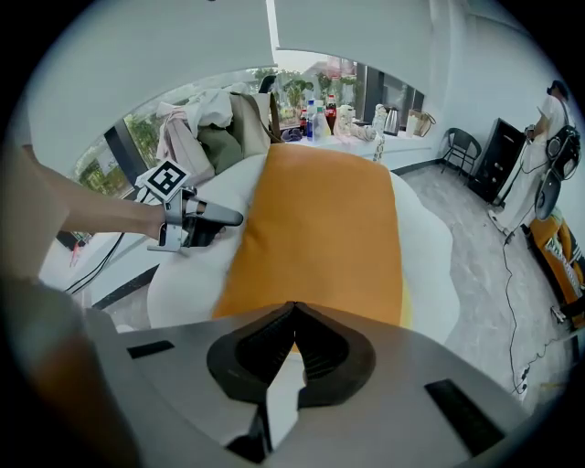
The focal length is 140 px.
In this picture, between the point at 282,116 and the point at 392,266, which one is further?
the point at 282,116

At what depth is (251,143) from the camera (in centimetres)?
44.3

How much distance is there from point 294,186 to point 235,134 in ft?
1.14

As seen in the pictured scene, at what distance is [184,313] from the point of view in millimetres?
229

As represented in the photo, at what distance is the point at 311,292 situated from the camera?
0.803ft

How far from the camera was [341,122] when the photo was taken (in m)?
0.66

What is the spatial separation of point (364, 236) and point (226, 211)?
28.9 centimetres

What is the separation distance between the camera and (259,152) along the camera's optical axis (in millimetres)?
476

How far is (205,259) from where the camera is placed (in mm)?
317

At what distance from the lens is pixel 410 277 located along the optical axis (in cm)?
31.4

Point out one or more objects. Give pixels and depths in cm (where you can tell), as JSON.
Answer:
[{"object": "black chair", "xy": [462, 146]}, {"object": "seat", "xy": [430, 248]}, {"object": "standing person", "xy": [551, 113]}, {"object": "pillow", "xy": [321, 229], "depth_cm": 28.3}]

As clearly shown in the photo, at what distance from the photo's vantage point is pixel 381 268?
0.861 ft

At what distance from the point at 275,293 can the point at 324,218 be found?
0.18m

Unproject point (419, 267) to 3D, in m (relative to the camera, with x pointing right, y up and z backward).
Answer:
(0.348, -0.095, -0.311)

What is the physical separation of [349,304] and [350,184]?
0.28 metres

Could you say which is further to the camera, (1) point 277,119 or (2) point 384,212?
(1) point 277,119

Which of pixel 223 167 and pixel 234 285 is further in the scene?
pixel 223 167

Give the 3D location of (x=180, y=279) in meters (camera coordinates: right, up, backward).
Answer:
(-0.282, -0.111, -0.269)
